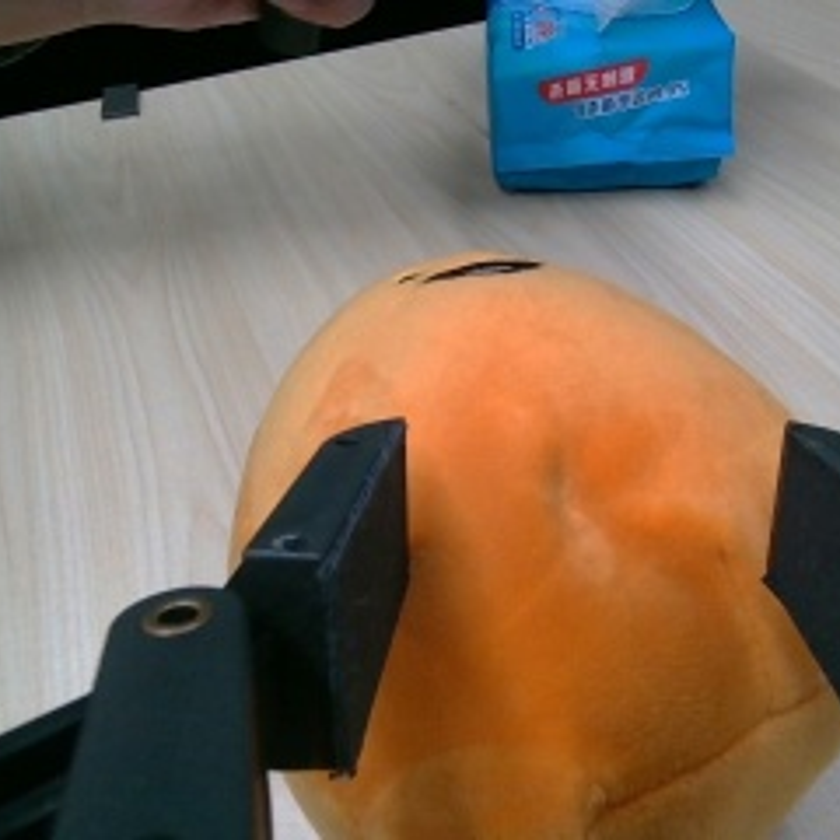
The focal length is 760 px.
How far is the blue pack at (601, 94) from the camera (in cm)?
33.8
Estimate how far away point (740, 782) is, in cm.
9.1
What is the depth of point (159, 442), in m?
0.258
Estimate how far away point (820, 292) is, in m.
0.311
